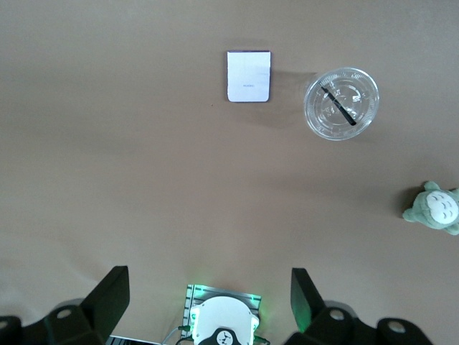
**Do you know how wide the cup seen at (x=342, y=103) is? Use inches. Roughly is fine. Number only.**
4

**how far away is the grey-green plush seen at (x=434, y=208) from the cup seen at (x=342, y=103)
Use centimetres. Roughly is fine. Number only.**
31

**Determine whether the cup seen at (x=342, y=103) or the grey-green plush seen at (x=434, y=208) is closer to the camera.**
cup

